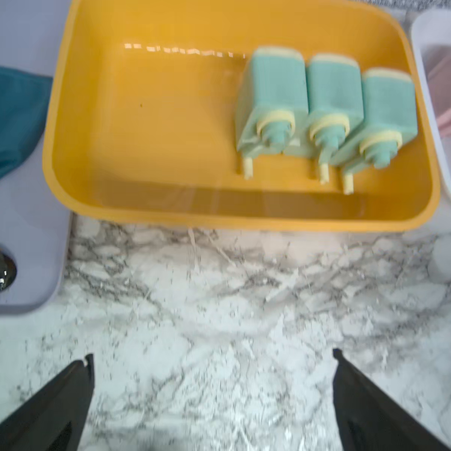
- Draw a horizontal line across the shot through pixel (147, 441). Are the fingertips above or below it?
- The fingertips appear above pixel (147, 441) in the shot.
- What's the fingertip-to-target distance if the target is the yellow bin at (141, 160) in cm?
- The gap between the jaw tips and the yellow bin at (141, 160) is about 23.1 cm.
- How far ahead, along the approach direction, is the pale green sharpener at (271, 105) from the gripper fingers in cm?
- Depth-wise, along the approach, the pale green sharpener at (271, 105) lies in front of the fingers by 17.8 cm.
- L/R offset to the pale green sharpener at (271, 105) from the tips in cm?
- The horizontal offset in the image from the tool tip to the pale green sharpener at (271, 105) is 5.7 cm to the right.
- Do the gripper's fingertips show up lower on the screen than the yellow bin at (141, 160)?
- Yes.
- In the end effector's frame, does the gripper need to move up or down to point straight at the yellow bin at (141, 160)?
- For pointing at the yellow bin at (141, 160), the required vertical shift in the tool frame is up.
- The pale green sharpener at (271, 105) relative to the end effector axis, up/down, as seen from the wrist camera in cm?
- In the gripper frame, the vertical correction needed to align with the pale green sharpener at (271, 105) is 7.9 cm up.
